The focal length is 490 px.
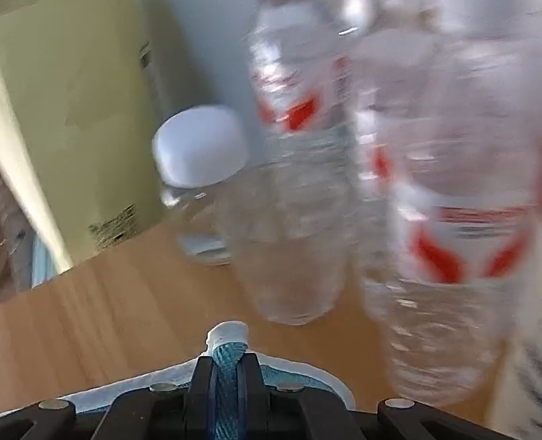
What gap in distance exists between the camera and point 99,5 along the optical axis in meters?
0.38

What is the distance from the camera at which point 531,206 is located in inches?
6.05

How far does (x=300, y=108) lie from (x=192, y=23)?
0.27 metres

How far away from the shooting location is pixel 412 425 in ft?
0.26

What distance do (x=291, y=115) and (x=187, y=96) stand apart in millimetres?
333

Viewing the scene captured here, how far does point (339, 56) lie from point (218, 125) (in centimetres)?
9.7

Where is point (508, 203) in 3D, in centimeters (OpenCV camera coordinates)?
(7.9, -0.6, 15.2)

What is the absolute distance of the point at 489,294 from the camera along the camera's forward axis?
17.8 cm

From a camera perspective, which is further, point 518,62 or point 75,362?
point 75,362

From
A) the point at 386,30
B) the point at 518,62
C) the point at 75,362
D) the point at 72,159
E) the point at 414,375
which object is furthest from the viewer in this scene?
the point at 72,159

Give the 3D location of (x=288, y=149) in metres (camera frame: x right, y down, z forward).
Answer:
(0.011, -0.043, 0.306)

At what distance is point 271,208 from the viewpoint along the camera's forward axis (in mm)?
298

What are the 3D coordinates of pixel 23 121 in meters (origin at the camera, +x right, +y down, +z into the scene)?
(-0.196, -0.081, 0.356)

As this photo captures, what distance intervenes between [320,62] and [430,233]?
0.448ft

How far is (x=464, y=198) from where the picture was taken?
0.16m

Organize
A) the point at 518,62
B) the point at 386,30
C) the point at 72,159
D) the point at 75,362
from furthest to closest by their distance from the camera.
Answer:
1. the point at 72,159
2. the point at 75,362
3. the point at 386,30
4. the point at 518,62

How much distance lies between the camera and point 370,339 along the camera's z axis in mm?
310

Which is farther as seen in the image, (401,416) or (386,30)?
(386,30)

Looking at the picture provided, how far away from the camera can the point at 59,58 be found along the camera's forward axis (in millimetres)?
352

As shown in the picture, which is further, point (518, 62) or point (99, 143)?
point (99, 143)

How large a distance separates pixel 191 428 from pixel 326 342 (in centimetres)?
23.6

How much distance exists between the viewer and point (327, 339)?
1.031ft

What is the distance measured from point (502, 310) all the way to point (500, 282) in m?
0.02
